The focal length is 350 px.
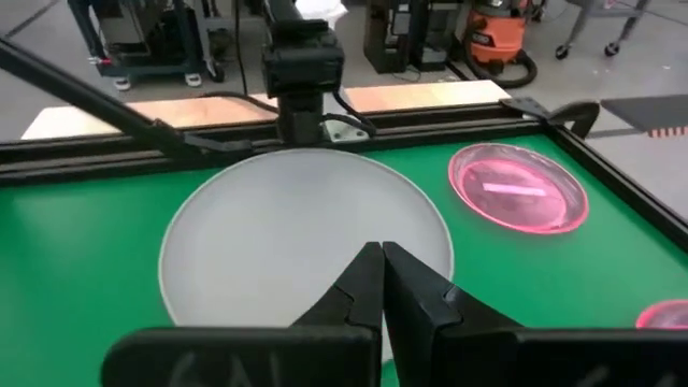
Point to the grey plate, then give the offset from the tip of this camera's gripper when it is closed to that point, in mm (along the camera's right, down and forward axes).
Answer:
(301, 231), offset (-53, 16, 236)

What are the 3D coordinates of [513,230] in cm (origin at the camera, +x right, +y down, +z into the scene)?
(17.7, 3.6, 36.4)

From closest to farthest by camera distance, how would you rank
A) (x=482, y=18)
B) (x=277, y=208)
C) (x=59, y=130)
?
(x=277, y=208)
(x=59, y=130)
(x=482, y=18)

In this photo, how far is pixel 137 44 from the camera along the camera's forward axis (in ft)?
7.510

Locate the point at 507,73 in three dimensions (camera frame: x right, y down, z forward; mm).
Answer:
(1314, -990, 2791)

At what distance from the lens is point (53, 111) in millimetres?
487

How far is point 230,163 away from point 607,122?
9.097 feet

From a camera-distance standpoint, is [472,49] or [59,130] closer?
[59,130]

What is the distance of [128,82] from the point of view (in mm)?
2295

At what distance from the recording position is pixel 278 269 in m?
0.312

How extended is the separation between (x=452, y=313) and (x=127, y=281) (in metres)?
0.313

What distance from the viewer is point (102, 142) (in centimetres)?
40.2

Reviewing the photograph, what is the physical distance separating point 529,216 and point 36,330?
456 mm

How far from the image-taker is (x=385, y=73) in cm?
276.9

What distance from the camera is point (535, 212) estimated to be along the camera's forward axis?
1.264 ft

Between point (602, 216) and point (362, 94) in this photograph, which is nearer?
point (602, 216)

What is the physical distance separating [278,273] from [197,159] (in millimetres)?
180

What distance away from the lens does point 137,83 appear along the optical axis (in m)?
2.351
